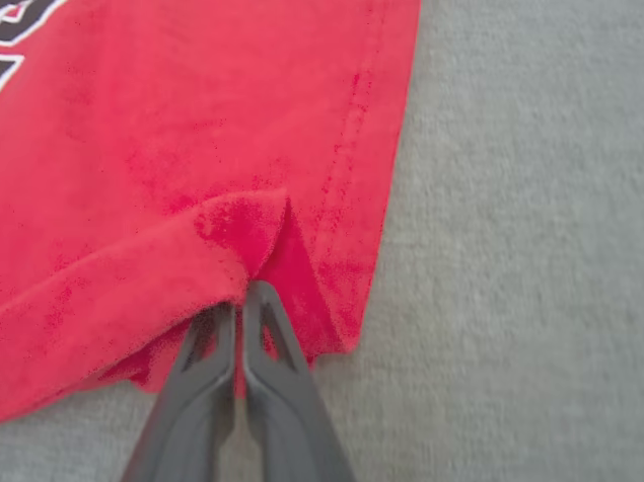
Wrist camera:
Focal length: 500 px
What distance separates pixel x=507, y=180 from the camera? Use cm. Reply in plain English.
=> Its depth is about 14.7 cm.
As seen in the photo, which lies farther from the camera: pixel x=132, y=185 or pixel x=552, y=126? Reply in plain English.
=> I think pixel x=552, y=126.
What's the length of the vector from pixel x=552, y=126 to pixel x=420, y=66? Use cm. Reply in plain English.
=> Estimated: 4.5 cm.
Are the camera and pixel x=550, y=12 separated by more than 15 cm? Return a boolean.
=> True
Could you estimate how far pixel x=420, y=66 is from the camera? Use cm. Reply in plain English.
=> I'd say 17.2 cm.
please estimate depth for pixel x=638, y=431
Use cm. Reply in plain English.
=> Its depth is about 11.5 cm.
